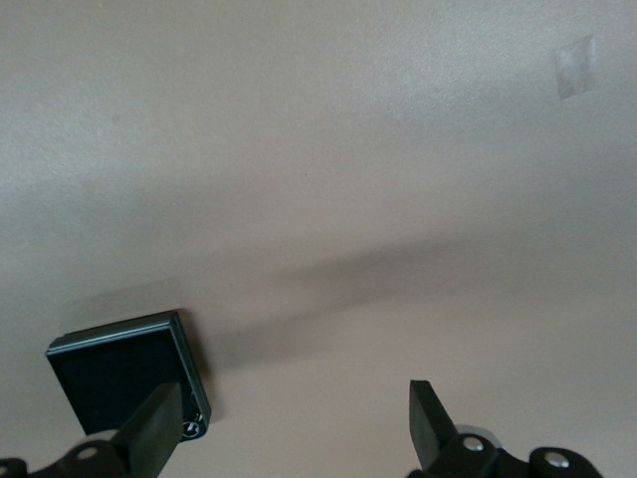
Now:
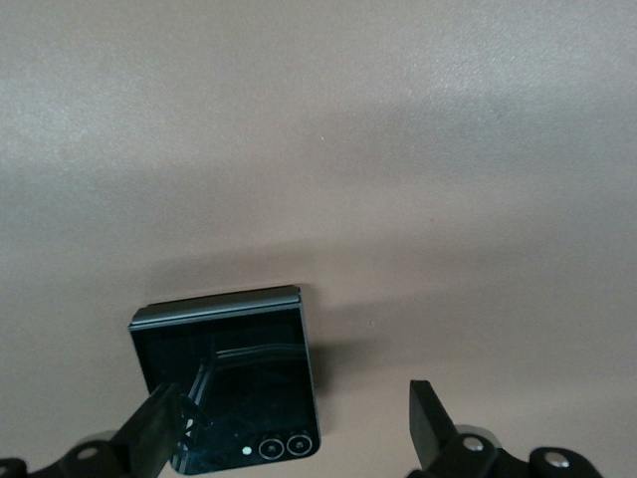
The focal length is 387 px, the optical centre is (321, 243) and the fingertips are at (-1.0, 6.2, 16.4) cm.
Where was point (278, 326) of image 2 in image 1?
[155, 343]
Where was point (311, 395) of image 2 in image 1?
[190, 391]
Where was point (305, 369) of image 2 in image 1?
[183, 372]
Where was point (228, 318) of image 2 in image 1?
[118, 340]
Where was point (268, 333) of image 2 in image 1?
[150, 348]
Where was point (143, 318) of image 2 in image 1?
[57, 345]
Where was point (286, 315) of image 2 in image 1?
[160, 335]
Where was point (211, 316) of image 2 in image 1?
[107, 339]
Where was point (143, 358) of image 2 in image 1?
[60, 374]
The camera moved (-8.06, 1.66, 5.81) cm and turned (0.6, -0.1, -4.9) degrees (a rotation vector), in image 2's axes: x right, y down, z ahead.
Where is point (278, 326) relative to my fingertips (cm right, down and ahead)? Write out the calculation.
Match in image 1: (155, 343)
Lens distortion: small
With the camera's turn undone = (155, 343) rotated by (-0.6, 0.1, 4.9) degrees = (147, 333)
Shift in x = 147 - 278 = -131 px
Pixels from centre = 147 - 321 = -174 px
Depth = (focal length * move right - pixels from centre * move ahead) / shift = (387 * (-8.06) - (-174) * 5.81) / (-131) = (-3119.22 - (-1010.94)) / (-131) = -2108.28 / (-131) = 16.1 cm
Right of the camera = (x - centre x) * depth / focal length = (278 - 321) * 16.1 / 387 = -1.8 cm
Down from the camera = (y - centre y) * depth / focal length = (326 - 243) * 16.1 / 387 = 3.5 cm
From the fingertips = (right, down, depth) - fingertips = (-1.8, 3.5, 16.1) - (-1.0, 6.2, 16.4) = (-0.8, -2.7, -0.3) cm
Between the fingers? no
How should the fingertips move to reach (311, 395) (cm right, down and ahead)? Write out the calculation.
Match in image 1: (190, 391)
Lens distortion: small
With the camera's turn undone = (190, 391) rotated by (-0.6, 0.1, 4.9) degrees = (178, 384)
Shift in x = 178 - 311 = -133 px
Pixels from centre = 178 - 321 = -143 px
Depth = (focal length * move right - pixels from centre * move ahead) / shift = (387 * (-8.06) - (-143) * 5.81) / (-133) = (-3119.22 - (-830.83)) / (-133) = -2288.39 / (-133) = 17.2 cm
Right of the camera = (x - centre x) * depth / focal length = (311 - 321) * 17.2 / 387 = -0.4 cm
Down from the camera = (y - centre y) * depth / focal length = (395 - 243) * 17.2 / 387 = 6.8 cm
From the fingertips = (right, down, depth) - fingertips = (-0.4, 6.8, 17.2) - (-1.0, 6.2, 16.4) = (0.6, 0.6, 0.8) cm
Between the fingers? maybe
